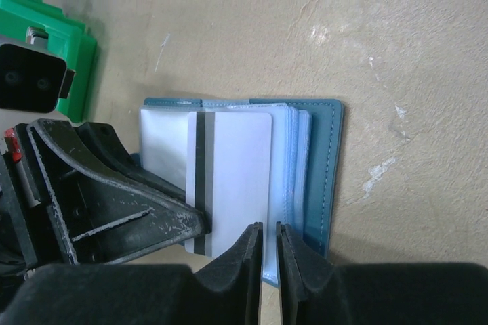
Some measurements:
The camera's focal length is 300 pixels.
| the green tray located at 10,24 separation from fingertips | 44.4 centimetres |
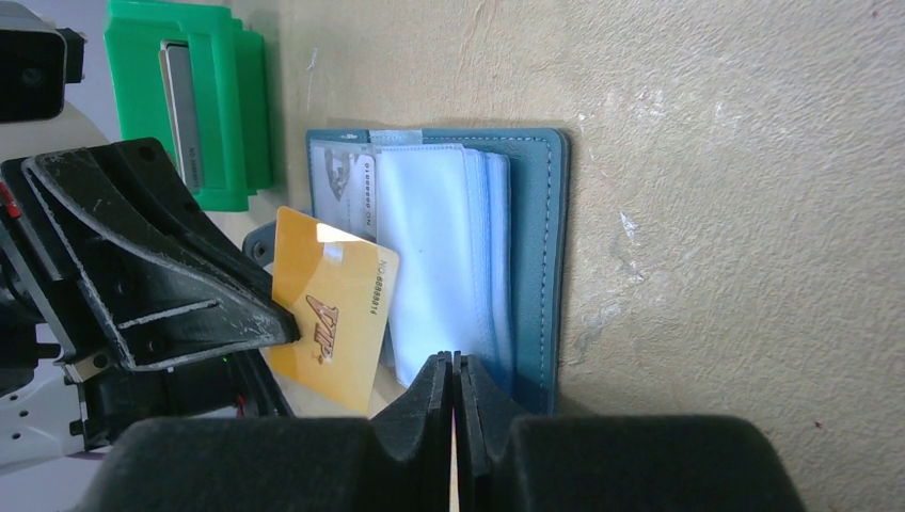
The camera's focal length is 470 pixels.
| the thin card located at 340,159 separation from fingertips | 9.9 centimetres |
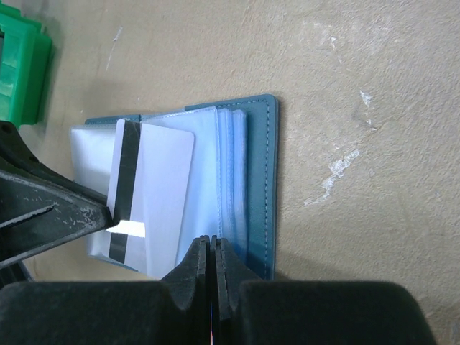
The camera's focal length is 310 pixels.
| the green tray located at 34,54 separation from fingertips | 29.8 centimetres |
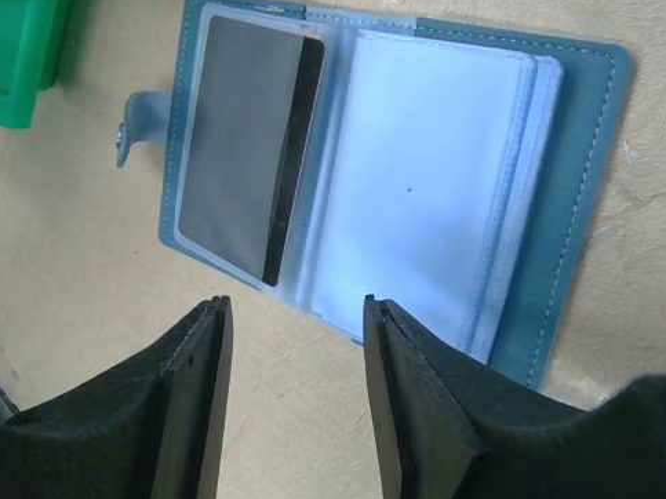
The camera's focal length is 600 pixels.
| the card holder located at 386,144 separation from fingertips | 5.4 centimetres |
